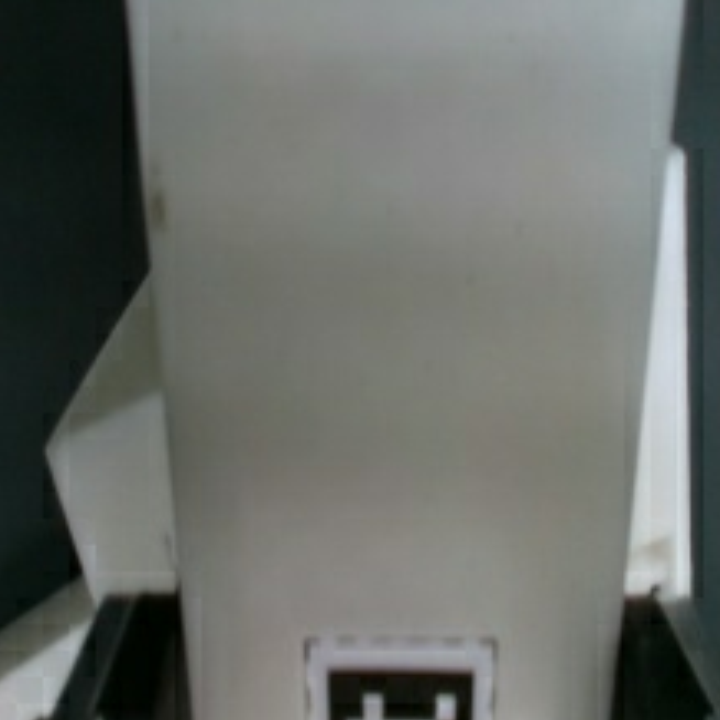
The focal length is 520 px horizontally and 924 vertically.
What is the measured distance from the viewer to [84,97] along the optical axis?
0.218m

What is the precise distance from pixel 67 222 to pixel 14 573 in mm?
111

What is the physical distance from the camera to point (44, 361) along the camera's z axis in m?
0.243

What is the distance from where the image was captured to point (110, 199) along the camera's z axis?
0.228 meters

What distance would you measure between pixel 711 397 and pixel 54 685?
324 millimetres

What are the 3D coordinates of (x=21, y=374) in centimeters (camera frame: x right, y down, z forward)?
(-15.6, 0.4, 24.3)

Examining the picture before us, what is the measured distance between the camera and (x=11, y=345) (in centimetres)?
24.0

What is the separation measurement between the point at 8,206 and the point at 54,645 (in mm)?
116

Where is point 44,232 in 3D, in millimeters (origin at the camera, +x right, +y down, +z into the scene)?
(-138, -31, 230)

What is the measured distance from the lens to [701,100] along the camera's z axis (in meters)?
0.223

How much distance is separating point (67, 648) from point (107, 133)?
5.38 inches

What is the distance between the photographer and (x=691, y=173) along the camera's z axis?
0.753 feet

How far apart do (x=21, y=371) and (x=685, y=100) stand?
0.304 meters

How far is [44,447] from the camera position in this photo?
251mm

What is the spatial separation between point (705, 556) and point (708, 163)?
0.119 m

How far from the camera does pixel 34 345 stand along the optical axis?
0.241 m

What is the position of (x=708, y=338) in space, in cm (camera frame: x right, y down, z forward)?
(16.5, -0.6, 24.7)

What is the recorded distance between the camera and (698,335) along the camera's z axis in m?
0.247
